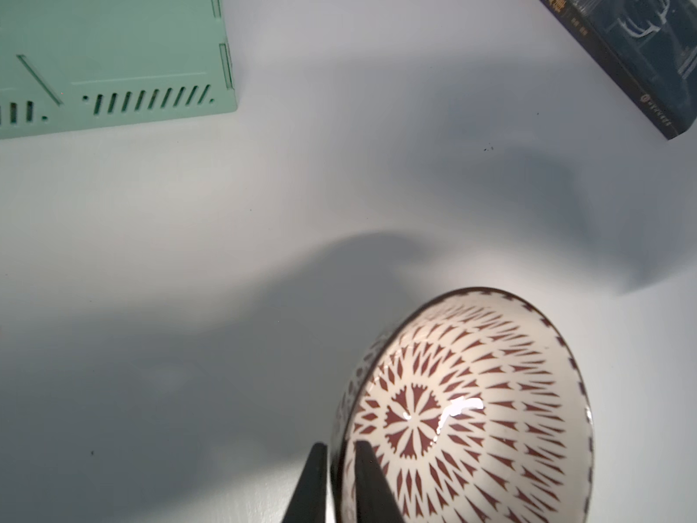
does point <500, 62> exceed 100 millimetres in distance from the camera
Write 1 for yes and 0 for no.
1
Point <47, 139> vs point <651, 14>, which is nearer the lens?
point <47, 139>
Give the depth of point <478, 22> relative to the camera. Use millimetres. Digits only.
246
Which is further off, point <291, 429> or point <644, 349>?
point <644, 349>
Distance of point <3, 379> from the lens? Use millimetres. Digits only.
117
distance from point <47, 139> to point <291, 429>? Use millimetres. Digits only.
182
